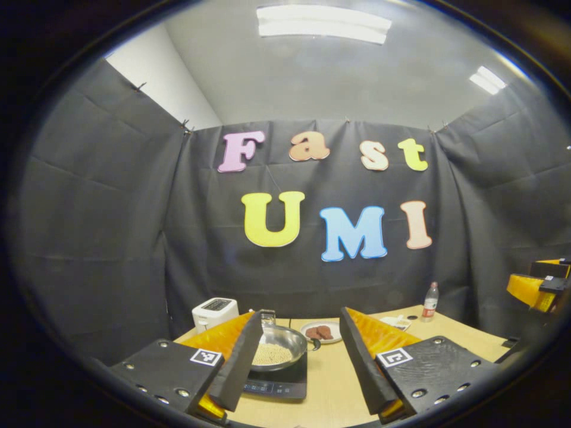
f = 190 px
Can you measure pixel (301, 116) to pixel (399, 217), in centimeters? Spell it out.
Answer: Two hundred twenty-nine centimetres.
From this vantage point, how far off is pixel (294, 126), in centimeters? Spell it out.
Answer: One hundred twenty-four centimetres.
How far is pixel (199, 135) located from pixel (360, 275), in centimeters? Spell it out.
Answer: One hundred fifty-seven centimetres.
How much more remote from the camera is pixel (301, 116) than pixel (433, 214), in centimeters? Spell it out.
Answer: One hundred fifty-three centimetres.
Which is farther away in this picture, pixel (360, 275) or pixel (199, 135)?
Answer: Pixel (199, 135).
